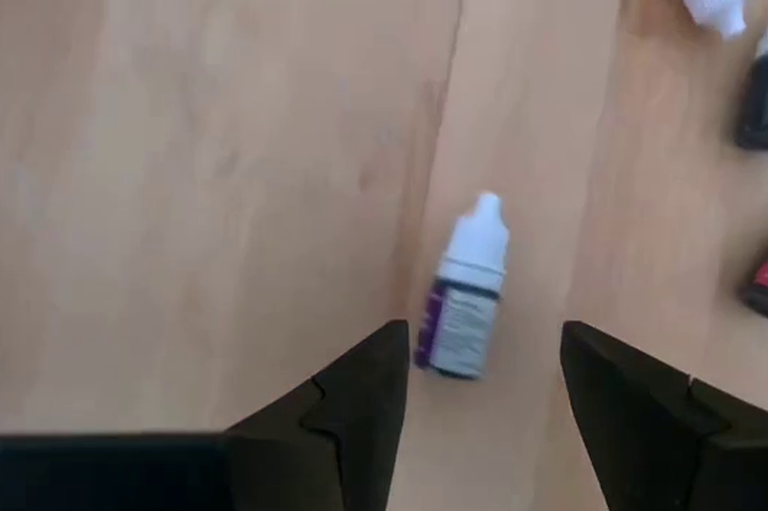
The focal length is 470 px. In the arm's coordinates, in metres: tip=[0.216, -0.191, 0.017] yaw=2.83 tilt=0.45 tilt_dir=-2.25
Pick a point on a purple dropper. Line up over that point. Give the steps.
Purple dropper: at (465, 293)
Spot straight below the gripper: (472, 339)
Gap right in the image: about -0.002 m
Gap up in the image: about 0.012 m
Image right, in the arm's axes = (cos(yaw), sin(yaw)) = (cos(2.83), sin(2.83)) = (-0.952, 0.307)
Image up, in the arm's axes = (-sin(yaw), cos(yaw)) = (-0.307, -0.952)
Move = gap right * image right + gap up * image up = -0.002 * (-0.952, 0.307) + 0.012 * (-0.307, -0.952) = (-0.002, -0.012) m
Goal = tip + move = (0.216, -0.191) + (-0.002, -0.012) = (0.214, -0.203) m
Length of the move = sqrt((-0.002)^2 + (-0.012)^2) = 0.012 m
Lined up before the move (within 0.02 m)? 0.012 < 0.02, so yes
